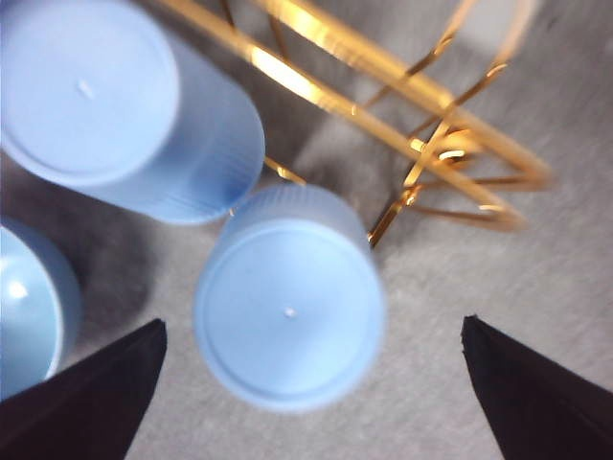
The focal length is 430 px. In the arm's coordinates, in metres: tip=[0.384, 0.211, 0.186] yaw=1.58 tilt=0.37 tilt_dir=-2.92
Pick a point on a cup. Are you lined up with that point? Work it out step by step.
Cup: pixel (290, 306)
Spot straight below the gripper: (318, 330)
Error right in the image ≈ -0.008 m
Error up in the image ≈ 0.007 m
Image right, in the arm's axes = (cos(yaw), sin(yaw)) = (cos(1.58), sin(1.58)) = (-0.009, 1.000)
Image up, in the arm's axes = (-sin(yaw), cos(yaw)) = (-1.000, -0.009)
Move = error right * image right + error up * image up = -0.008 * (-0.009, 1.000) + 0.007 * (-1.000, -0.009) = (-0.007, -0.008) m
Target = tip + move = (0.384, 0.211) + (-0.007, -0.008) = (0.377, 0.203) m
Distance to move = sqrt((-0.007)^2 + (-0.008)^2) = 0.011 m
Lined up (within 0.02 m)? 0.011 < 0.02, so yes
